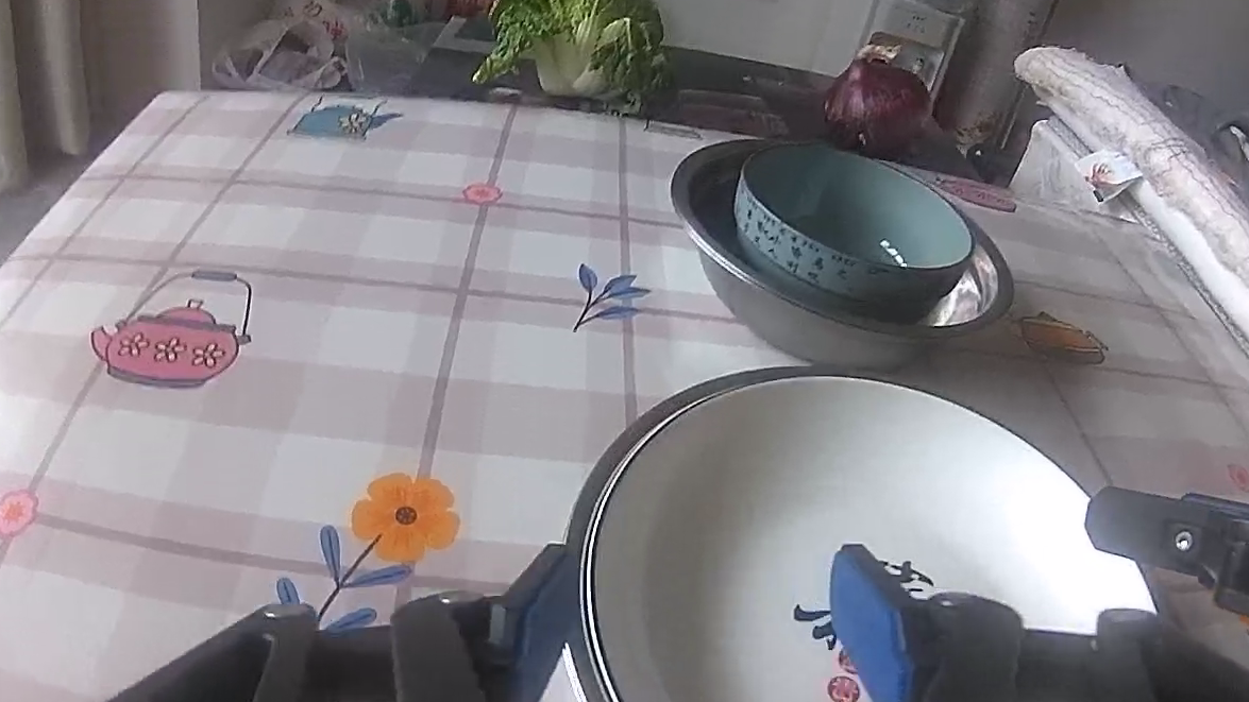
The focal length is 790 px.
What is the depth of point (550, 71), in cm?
63.1
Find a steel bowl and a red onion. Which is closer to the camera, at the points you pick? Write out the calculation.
Steel bowl: pixel (793, 317), depth ≈ 33.0 cm
Red onion: pixel (876, 105), depth ≈ 66.0 cm
Depths: 33.0 < 66.0
Answer: steel bowl
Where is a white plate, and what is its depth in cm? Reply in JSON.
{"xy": [716, 532], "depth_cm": 25.7}
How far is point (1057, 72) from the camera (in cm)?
80.3
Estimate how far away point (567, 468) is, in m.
0.28
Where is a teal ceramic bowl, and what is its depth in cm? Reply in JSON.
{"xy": [846, 225], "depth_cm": 40.6}
